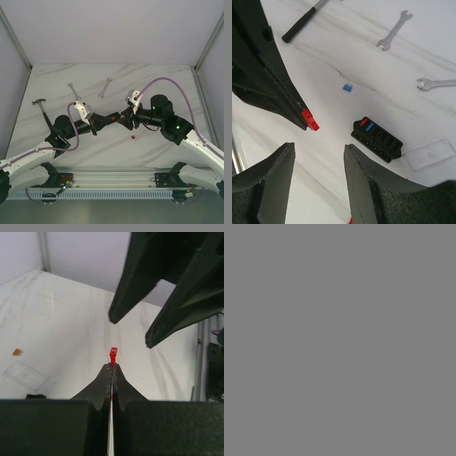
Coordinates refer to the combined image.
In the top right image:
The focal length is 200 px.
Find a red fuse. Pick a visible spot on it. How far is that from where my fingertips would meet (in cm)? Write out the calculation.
Where the fingertips would meet: at (315, 147), depth: about 14.9 cm
Red fuse: at (310, 119), depth: about 16.5 cm
Ahead = object depth - fingertip depth = 16.5 - 14.9 = 1.6 cm
Right of the fingertips: about -0.5 cm
Down from the fingertips: about -2.1 cm
Total distance = sqrt(ahead^2 + right^2 + down^2) = sqrt(1.6^2 + (-0.5)^2 + (-2.1)^2) = 2.7 cm
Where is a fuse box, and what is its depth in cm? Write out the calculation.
Position in the image: (377, 138)
Opposite edges: (369, 149), (384, 129)
Size in the image = sqrt((384 - 369)^2 + (149 - 129)^2) = 25 px
Actual size: about 4.8 cm
Depth = focal length * actual size / size in the image = 200 * 4.8 / 25 = 38.4 cm
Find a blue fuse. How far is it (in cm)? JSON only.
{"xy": [347, 87], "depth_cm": 46.0}
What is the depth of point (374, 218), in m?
0.070
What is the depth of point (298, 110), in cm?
16.8
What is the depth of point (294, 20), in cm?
55.4
